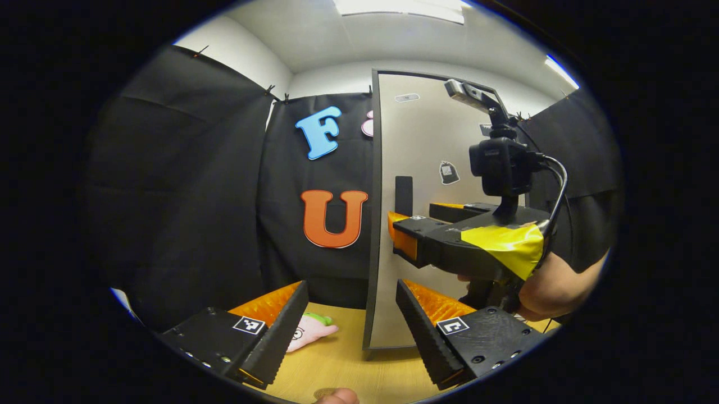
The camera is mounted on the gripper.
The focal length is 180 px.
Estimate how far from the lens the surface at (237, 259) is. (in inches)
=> 25.6 in
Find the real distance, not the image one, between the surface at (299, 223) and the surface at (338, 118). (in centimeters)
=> 64.4 cm
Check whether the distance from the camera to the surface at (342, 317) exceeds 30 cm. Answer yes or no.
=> Yes
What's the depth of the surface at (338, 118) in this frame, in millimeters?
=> 848 mm
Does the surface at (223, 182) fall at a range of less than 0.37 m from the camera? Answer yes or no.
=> No
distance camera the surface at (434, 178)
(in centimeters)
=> 31.5 cm
